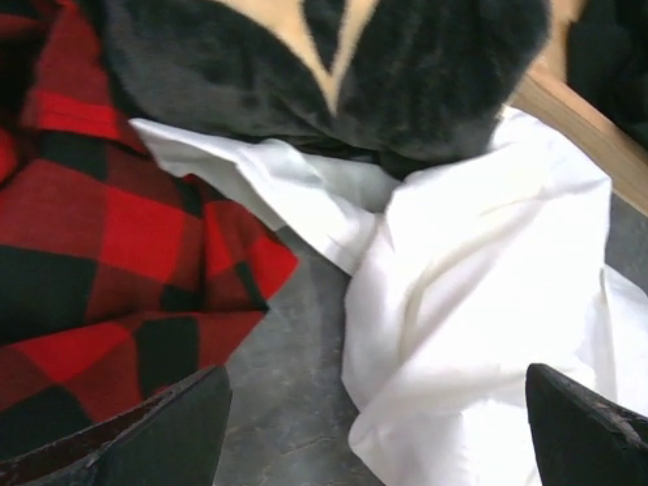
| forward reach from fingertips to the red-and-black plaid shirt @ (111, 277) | 3.0 in. |
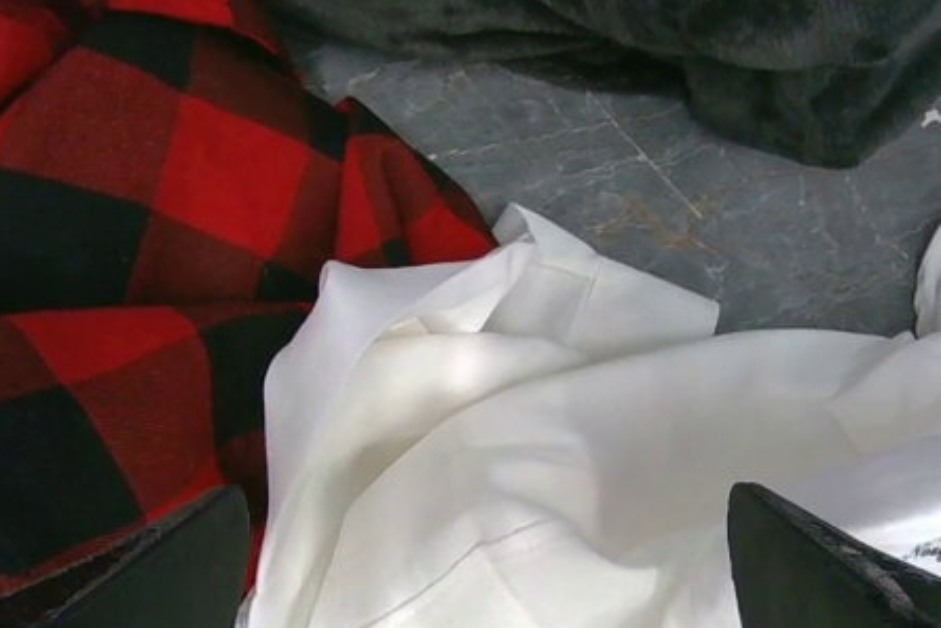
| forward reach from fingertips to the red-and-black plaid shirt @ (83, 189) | 4.1 in. |
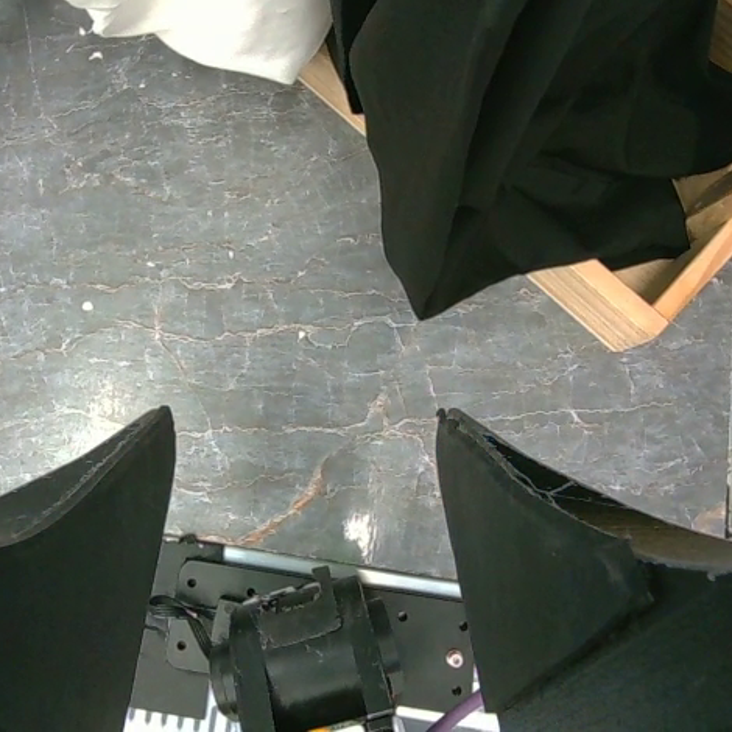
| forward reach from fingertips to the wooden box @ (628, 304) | 7.3 in. |
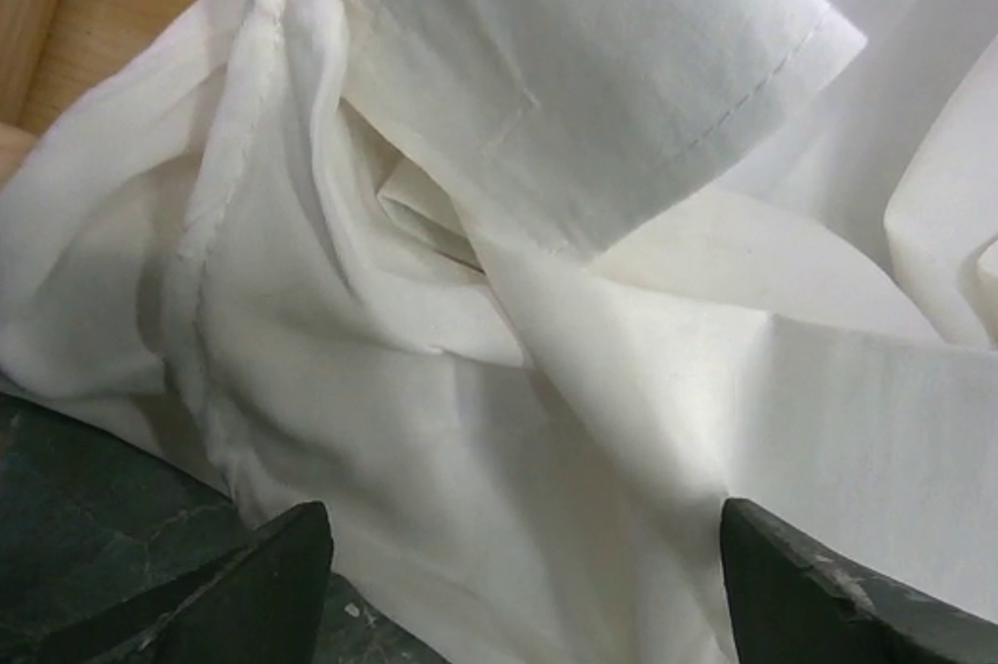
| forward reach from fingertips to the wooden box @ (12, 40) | 2.2 in. |
